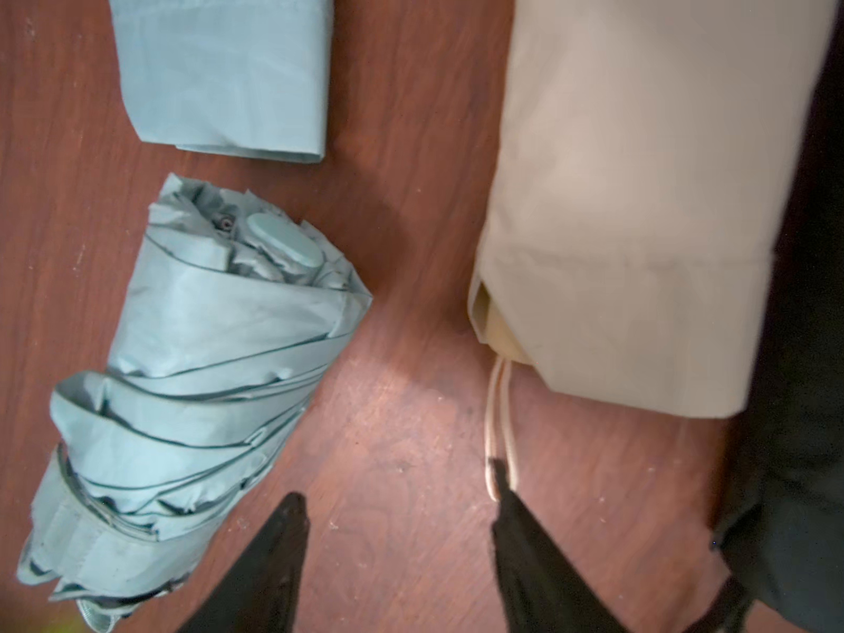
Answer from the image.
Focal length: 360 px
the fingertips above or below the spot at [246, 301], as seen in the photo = Below.
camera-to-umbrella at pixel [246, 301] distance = 3 inches.
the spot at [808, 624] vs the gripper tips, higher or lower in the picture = Lower.
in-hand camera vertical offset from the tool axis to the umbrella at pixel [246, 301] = Up: 2 inches.
